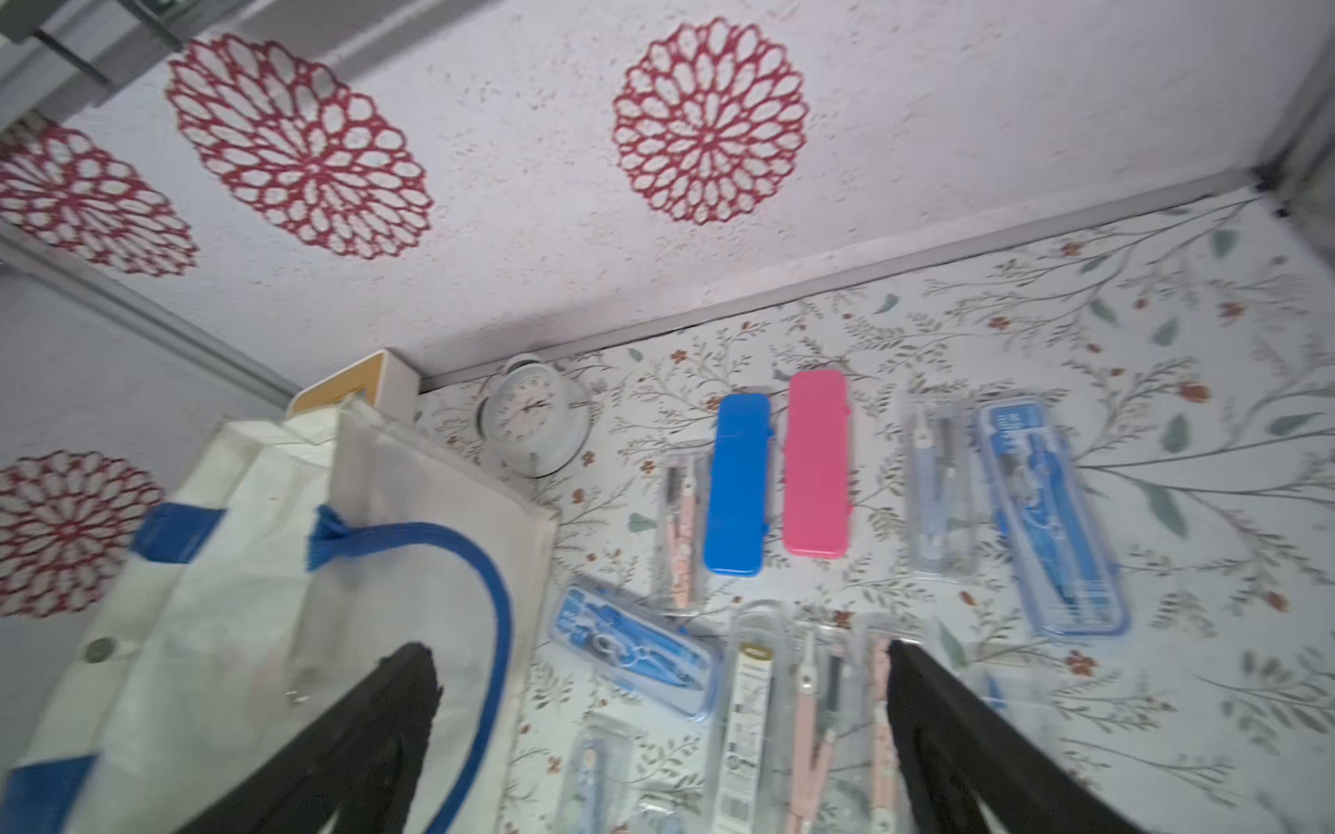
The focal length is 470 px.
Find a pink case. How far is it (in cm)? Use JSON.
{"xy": [818, 508], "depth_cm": 38.4}
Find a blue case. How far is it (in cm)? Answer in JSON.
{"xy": [739, 476], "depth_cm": 42.2}
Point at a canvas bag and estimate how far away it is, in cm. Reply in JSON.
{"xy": [331, 543], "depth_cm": 26.1}
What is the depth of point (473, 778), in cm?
32.5
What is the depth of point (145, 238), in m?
0.52
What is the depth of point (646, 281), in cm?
56.8
